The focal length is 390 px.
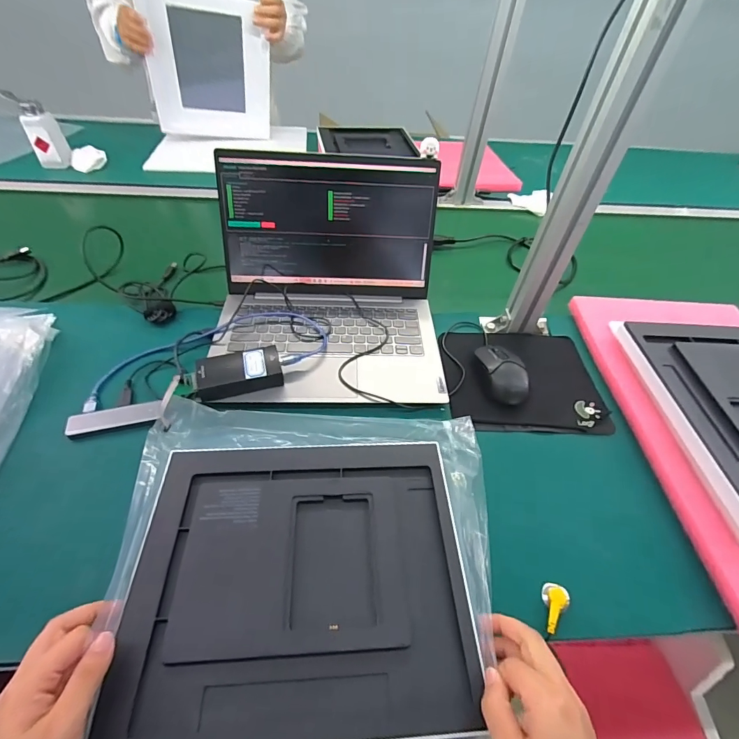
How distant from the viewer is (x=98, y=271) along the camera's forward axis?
61.5 cm

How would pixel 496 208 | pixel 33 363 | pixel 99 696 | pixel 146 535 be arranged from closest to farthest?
pixel 99 696 → pixel 146 535 → pixel 33 363 → pixel 496 208

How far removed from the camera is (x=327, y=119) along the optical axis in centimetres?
152.1

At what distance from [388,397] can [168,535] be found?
0.926 feet

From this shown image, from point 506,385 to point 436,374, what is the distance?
0.305 feet

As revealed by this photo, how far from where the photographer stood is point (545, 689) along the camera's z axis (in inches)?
10.76

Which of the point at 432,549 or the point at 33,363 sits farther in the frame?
the point at 33,363

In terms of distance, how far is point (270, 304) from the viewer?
60.9cm

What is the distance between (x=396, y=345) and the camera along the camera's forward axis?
0.571 meters

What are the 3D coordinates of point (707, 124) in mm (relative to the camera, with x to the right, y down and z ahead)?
(1608, -1166, 1877)

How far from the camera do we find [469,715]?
0.301 metres

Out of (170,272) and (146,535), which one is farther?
(170,272)

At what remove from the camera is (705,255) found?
0.779m

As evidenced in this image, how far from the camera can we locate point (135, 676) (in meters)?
0.307

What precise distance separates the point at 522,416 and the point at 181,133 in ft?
3.373

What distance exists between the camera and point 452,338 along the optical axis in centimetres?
59.7

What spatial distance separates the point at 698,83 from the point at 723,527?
2.321 metres

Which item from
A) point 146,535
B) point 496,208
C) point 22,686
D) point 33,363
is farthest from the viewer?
point 496,208

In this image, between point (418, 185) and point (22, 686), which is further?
point (418, 185)

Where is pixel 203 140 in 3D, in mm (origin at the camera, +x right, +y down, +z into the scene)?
(-423, -584, 1006)

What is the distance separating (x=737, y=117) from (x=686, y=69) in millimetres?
314

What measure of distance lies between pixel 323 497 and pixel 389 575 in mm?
100

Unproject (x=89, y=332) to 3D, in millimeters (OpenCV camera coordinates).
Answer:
(-395, -52, 557)
